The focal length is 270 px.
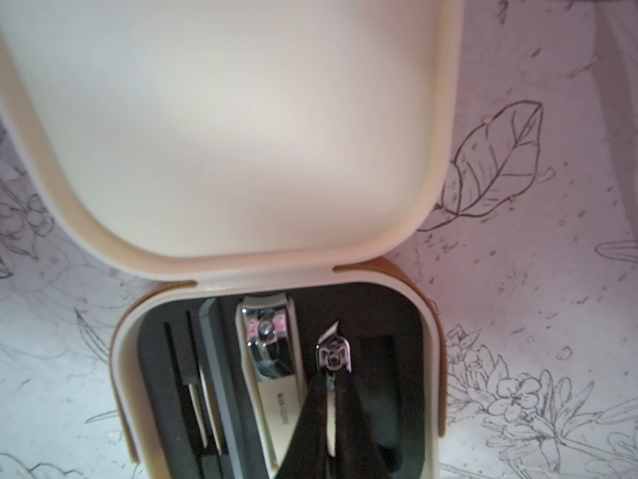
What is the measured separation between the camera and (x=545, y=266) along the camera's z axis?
3.91 inches

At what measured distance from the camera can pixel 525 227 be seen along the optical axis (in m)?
0.096

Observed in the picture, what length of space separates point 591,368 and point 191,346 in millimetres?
160

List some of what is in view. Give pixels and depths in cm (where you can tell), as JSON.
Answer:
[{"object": "large clipper", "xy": [280, 409], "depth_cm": 9.4}, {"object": "cream case", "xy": [123, 356], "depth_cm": 9.0}, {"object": "small clipper", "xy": [333, 352], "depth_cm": 9.3}, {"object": "cream lid", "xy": [223, 124]}]

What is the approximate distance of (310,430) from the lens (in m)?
0.069

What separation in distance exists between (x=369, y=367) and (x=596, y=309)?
0.311 feet

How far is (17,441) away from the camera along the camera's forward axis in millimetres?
121

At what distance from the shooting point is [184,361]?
95 millimetres

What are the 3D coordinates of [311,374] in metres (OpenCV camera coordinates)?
(-0.002, 0.044, 0.095)

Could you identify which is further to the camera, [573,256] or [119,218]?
[573,256]

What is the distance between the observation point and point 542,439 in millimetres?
118

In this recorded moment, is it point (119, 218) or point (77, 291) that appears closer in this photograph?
point (119, 218)

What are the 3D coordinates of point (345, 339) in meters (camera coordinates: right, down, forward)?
(0.009, 0.032, 0.093)

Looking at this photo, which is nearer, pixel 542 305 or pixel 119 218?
pixel 119 218

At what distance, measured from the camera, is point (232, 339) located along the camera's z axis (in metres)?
0.093

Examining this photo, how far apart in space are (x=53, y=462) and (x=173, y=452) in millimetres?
67

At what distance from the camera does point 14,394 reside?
0.380ft

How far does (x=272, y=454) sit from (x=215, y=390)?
31 millimetres
